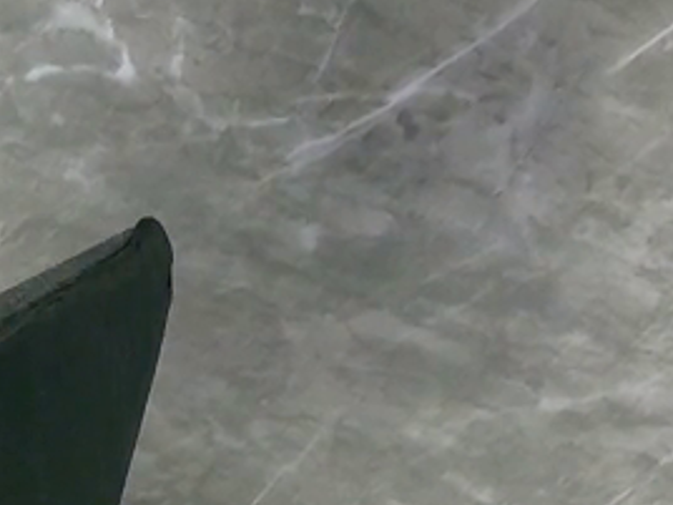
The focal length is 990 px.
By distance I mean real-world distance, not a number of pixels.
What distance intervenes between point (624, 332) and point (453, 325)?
5.4cm

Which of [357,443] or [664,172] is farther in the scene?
[357,443]

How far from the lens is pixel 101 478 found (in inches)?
5.25

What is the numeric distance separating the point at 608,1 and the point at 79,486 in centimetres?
17.7

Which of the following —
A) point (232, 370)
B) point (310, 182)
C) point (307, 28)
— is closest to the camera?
point (307, 28)

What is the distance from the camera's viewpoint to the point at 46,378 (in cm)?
11.6

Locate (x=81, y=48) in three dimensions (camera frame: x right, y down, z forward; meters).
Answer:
(-0.059, -0.048, 0.238)

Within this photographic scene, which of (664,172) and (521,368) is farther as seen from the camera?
(521,368)

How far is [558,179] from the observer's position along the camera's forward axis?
26.6cm

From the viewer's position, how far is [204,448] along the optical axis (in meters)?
0.302

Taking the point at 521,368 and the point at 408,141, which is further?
the point at 521,368

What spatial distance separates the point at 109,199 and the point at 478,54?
0.100 metres

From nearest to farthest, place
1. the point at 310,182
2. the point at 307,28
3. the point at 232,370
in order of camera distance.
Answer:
the point at 307,28
the point at 310,182
the point at 232,370

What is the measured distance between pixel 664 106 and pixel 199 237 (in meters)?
0.129

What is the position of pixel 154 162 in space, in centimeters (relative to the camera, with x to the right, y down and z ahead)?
(-4.5, -2.3, 25.5)

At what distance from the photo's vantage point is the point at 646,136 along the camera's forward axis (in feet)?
0.860

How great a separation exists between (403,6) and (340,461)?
0.468ft

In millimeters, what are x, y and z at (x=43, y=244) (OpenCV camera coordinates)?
(-73, -3, 264)

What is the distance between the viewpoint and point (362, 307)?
0.926ft

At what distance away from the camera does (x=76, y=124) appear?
248 mm

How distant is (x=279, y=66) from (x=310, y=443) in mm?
119

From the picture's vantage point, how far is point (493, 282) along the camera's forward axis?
0.282 meters

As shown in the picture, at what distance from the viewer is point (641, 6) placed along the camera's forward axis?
24.2 cm
